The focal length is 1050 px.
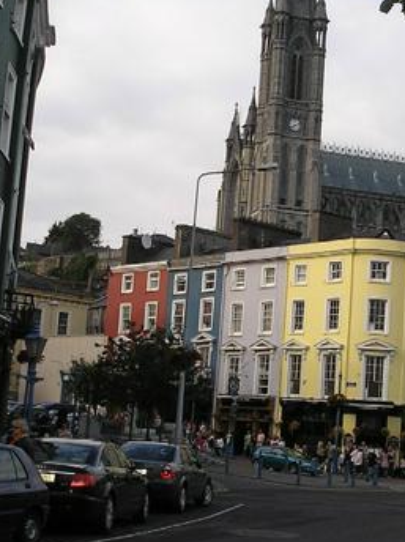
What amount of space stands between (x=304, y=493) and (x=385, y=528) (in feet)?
40.7

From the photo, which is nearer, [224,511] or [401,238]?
[224,511]

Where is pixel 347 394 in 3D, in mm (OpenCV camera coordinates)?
(8331, 7108, 60428)

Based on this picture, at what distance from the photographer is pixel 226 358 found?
2649 inches

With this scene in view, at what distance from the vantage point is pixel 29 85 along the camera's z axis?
31693 millimetres

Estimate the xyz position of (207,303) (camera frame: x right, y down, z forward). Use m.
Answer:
(0.31, 2.10, 68.61)

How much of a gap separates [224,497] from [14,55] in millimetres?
13618

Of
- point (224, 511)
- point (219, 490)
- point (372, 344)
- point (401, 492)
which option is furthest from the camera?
point (372, 344)

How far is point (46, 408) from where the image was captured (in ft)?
193

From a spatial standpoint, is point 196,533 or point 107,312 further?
point 107,312

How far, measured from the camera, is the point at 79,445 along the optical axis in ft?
60.2

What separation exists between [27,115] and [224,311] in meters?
36.1

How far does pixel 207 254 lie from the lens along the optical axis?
232ft

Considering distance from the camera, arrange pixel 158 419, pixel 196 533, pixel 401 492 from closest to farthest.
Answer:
pixel 196 533, pixel 401 492, pixel 158 419

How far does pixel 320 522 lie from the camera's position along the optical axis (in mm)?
22809

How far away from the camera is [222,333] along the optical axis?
67.4m

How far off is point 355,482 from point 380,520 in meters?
22.5

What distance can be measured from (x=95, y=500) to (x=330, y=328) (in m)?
45.7

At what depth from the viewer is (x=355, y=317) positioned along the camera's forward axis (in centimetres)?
6112

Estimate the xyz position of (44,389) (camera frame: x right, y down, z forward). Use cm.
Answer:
(-1133, 856, 7641)

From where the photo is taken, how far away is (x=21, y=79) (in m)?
29.6

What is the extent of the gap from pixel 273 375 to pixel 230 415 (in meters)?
3.99

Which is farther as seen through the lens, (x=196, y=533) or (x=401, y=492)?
(x=401, y=492)
